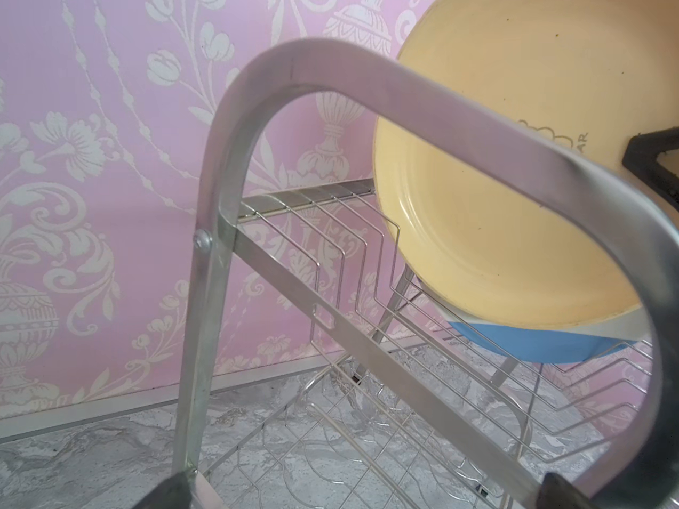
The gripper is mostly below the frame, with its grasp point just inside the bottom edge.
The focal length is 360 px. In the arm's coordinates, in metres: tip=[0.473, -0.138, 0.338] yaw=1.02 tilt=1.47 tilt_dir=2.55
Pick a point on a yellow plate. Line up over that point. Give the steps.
Yellow plate: pixel (599, 57)
Going straight down, the gripper lands: below the image
Error right in the image ≈ 0.090 m
Error up in the image ≈ 0.168 m
Image right, in the arm's axes = (cos(yaw), sin(yaw)) = (cos(1.02), sin(1.02)) = (0.523, 0.852)
Image up, in the arm's axes = (-sin(yaw), cos(yaw)) = (-0.852, 0.523)
Move = error right × image right + error up × image up = 0.090 × (0.523, 0.852) + 0.168 × (-0.852, 0.523) = (-0.096, 0.165) m
Goal = tip + move = (0.473, -0.138) + (-0.096, 0.165) = (0.377, 0.027) m
Distance to move = √((-0.096)² + 0.165²) = 0.191 m
Lined up before the move (within 0.02 m)? 0.191 ≥ 0.02, so no
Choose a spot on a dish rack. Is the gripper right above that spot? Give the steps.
Dish rack: pixel (365, 506)
Going straight down, the gripper lands: below the image
Error right in the image ≈ 0.127 m
Error up in the image ≈ 0.178 m
Image right, in the arm's axes = (cos(yaw), sin(yaw)) = (cos(1.02), sin(1.02)) = (0.523, 0.852)
Image up, in the arm's axes = (-sin(yaw), cos(yaw)) = (-0.852, 0.523)
Move = error right × image right + error up × image up = 0.127 × (0.523, 0.852) + 0.178 × (-0.852, 0.523) = (-0.085, 0.201) m
Goal = tip + move = (0.473, -0.138) + (-0.085, 0.201) = (0.388, 0.063) m
Distance to move = √((-0.085)² + 0.201²) = 0.218 m
Lined up (within 0.02 m)? 0.218 ≥ 0.02, so no
